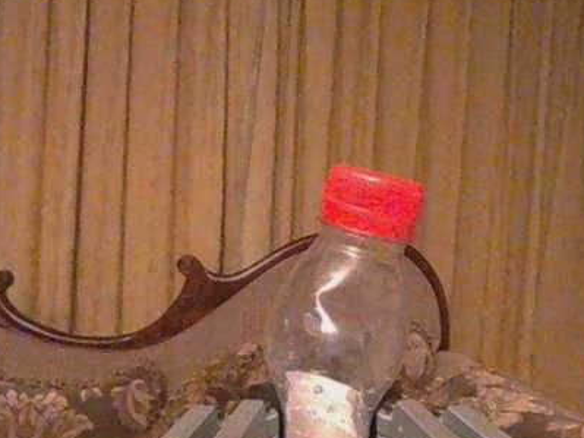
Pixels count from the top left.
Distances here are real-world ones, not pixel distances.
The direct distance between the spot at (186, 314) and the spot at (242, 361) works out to thirty-three centimetres.
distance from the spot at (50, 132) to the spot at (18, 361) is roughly ninety-seven centimetres
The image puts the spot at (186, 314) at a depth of one hundred seventy-four centimetres.
